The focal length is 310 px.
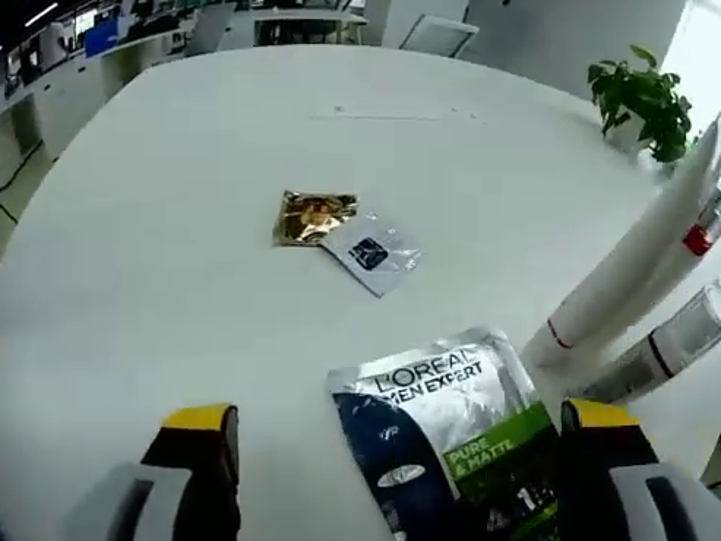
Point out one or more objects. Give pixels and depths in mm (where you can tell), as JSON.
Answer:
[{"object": "green potted plant", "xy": [644, 98]}, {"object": "red collar", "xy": [696, 243]}, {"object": "tall white tube", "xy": [635, 260], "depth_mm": 100}, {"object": "small gold foil sachet", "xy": [312, 217], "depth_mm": 246}, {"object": "dark label", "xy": [373, 255], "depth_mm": 228}, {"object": "large round table", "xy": [145, 209], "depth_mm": 237}]

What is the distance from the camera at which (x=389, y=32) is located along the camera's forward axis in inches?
80.75

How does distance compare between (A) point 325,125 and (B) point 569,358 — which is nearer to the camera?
(B) point 569,358

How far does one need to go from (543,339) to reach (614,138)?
0.850 metres

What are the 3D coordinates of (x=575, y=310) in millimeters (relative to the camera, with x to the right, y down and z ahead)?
(120, 23, 142)

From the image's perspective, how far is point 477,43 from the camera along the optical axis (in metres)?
2.537

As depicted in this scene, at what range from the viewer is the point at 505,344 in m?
0.185

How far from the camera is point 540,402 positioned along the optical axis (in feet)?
0.513

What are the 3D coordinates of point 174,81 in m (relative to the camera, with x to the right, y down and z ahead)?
(-0.422, -0.402, 0.488)

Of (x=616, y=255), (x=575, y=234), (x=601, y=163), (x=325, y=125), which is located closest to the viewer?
(x=616, y=255)

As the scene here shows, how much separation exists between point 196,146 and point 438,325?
0.327 meters

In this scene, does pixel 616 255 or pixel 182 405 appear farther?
pixel 182 405

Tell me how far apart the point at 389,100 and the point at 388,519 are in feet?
1.701

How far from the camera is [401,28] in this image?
2039 millimetres

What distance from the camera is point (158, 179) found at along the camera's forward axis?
0.877 ft

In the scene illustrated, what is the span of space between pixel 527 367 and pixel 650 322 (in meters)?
0.188

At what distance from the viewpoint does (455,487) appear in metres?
0.126

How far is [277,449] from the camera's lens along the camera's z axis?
0.452 feet
